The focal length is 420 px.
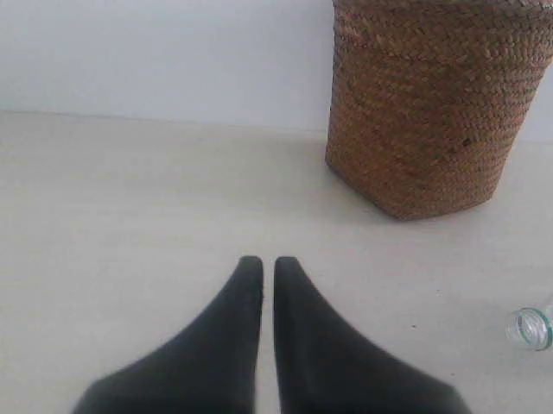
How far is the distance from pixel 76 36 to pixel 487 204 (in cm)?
58.8

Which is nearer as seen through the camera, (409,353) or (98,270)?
(409,353)

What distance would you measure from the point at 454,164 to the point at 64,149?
19.29 inches

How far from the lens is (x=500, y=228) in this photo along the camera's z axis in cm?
49.8

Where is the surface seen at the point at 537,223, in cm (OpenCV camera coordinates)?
(31.1, 4.3, 51.0)

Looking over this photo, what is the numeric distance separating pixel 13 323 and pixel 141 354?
0.106m

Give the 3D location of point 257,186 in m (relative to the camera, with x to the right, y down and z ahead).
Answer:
(-0.022, -0.001, 0.535)

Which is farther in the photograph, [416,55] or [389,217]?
[389,217]

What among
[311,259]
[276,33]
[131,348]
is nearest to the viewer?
[131,348]

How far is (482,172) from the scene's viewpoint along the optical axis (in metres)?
0.475

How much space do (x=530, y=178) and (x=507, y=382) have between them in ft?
1.235

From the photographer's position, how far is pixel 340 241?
453 millimetres

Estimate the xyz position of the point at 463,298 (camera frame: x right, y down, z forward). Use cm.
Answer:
(17.4, 10.2, 39.5)

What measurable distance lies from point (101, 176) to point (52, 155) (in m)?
0.089

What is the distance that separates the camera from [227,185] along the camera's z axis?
532 millimetres

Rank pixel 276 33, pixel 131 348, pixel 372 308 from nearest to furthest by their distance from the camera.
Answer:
pixel 131 348, pixel 372 308, pixel 276 33

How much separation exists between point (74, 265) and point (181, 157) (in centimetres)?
23.1

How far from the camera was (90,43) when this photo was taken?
593 mm

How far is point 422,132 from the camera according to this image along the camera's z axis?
43.3 cm

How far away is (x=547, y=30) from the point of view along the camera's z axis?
372mm

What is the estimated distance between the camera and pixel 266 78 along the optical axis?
63.0 centimetres

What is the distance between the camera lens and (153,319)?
34.6 cm

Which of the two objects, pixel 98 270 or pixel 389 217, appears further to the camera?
pixel 389 217
